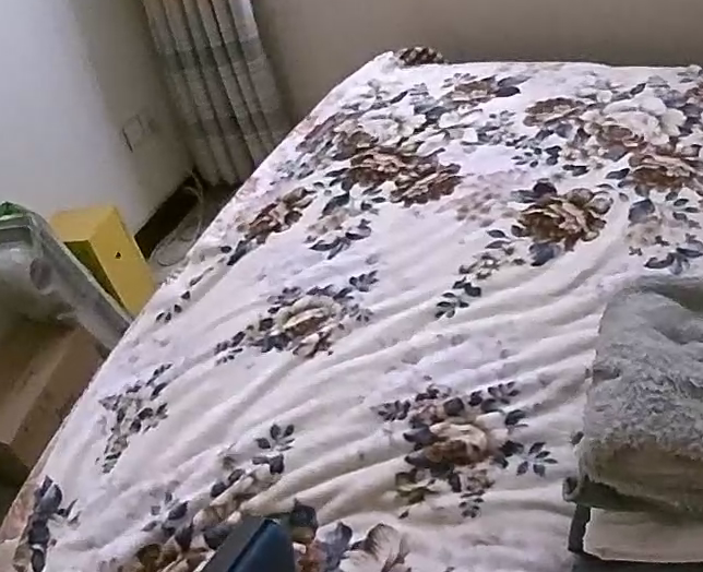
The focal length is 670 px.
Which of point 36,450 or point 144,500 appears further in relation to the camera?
point 36,450

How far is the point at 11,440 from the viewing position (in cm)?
143.6

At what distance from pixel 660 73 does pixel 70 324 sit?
159.1 cm

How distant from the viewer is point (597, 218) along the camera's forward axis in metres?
1.04

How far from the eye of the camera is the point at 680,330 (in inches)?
22.54

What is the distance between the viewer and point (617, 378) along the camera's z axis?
1.703 feet

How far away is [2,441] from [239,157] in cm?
125.4

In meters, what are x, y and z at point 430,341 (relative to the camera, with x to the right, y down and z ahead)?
(0.110, 0.077, 0.926)

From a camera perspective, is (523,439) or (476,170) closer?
(523,439)

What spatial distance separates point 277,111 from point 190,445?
149.7cm

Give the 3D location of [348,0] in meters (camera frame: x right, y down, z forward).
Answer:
(-0.052, -0.841, 1.877)

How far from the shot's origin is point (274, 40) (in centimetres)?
208.7

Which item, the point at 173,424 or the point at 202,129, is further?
the point at 202,129

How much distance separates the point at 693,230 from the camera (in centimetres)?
95.7

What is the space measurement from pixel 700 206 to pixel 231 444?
825 mm

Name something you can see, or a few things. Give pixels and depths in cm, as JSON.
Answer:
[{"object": "cardboard box", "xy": [25, 392], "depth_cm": 154.5}, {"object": "yellow box", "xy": [102, 250], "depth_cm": 177.7}, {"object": "floral bedspread", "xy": [396, 283], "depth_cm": 104.2}]

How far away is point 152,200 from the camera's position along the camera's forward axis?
7.466 feet

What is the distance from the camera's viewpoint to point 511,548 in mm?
662
